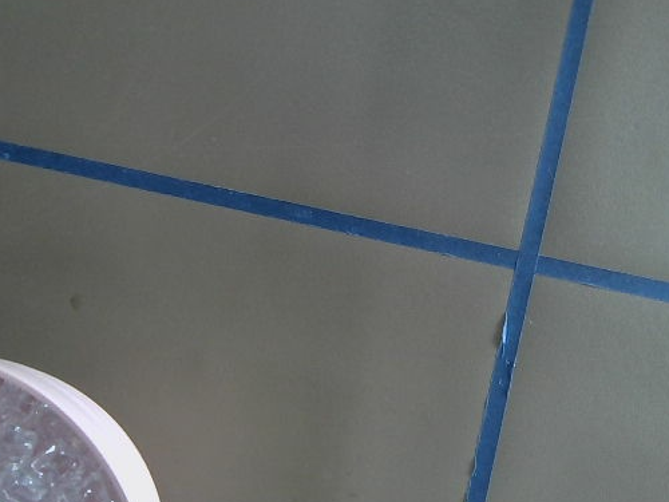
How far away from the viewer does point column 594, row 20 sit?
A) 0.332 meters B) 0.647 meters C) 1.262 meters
A) 0.332 meters
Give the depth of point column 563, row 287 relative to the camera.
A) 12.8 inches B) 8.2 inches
A) 12.8 inches
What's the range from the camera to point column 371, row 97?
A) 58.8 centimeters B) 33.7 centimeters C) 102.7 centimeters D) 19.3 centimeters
B) 33.7 centimeters
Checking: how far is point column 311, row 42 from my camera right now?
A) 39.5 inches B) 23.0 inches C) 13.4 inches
C) 13.4 inches
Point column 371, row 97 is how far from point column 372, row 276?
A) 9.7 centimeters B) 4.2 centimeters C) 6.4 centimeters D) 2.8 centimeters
A) 9.7 centimeters
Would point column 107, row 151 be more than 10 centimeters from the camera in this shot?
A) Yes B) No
A) Yes
